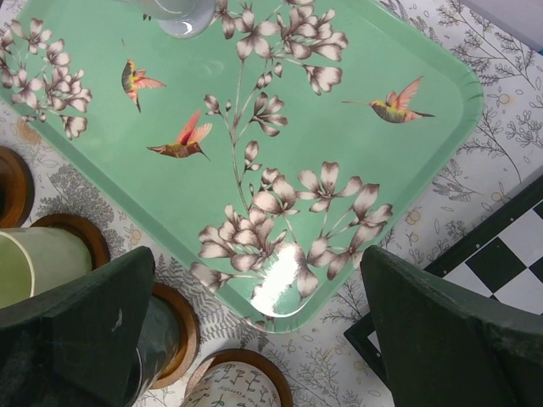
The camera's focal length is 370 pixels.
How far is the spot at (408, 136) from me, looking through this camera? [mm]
348 mm
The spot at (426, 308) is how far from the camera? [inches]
3.7 in
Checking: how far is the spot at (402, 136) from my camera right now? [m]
0.348 m
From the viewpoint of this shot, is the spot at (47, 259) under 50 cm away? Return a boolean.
true
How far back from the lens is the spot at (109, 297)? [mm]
103 mm
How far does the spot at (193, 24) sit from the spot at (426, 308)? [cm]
37.4 cm
